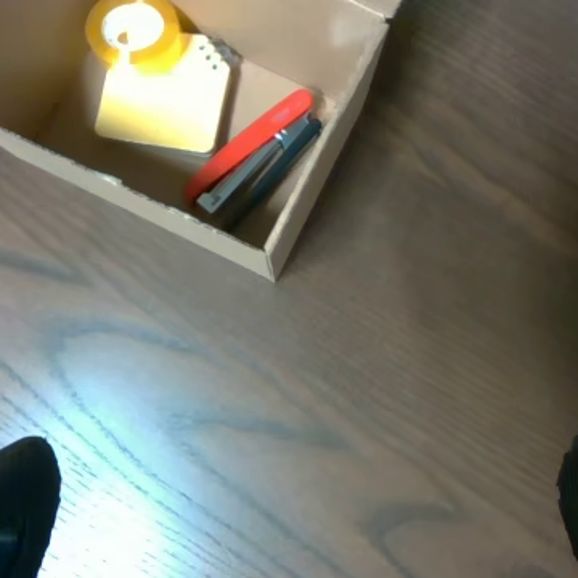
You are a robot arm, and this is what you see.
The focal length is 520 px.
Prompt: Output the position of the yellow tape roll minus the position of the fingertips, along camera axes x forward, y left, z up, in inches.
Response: (9.3, 4.2, 7.7)

